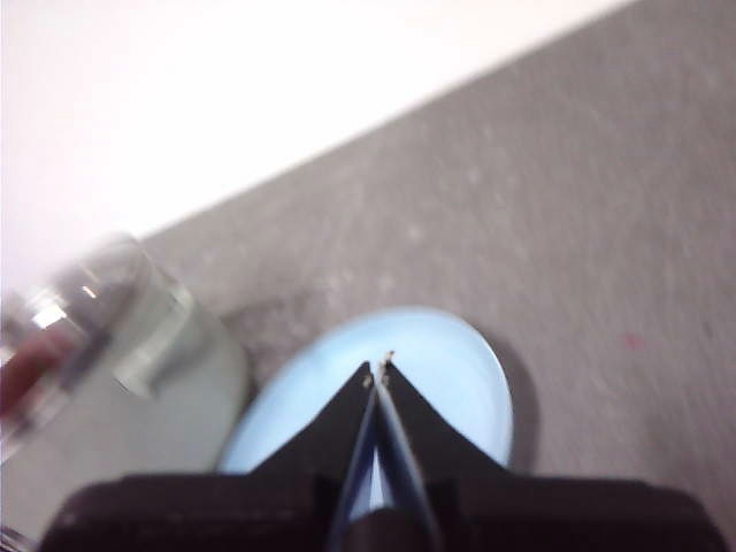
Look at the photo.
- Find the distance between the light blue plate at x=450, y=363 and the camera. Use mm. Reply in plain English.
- Somewhere near 344 mm.
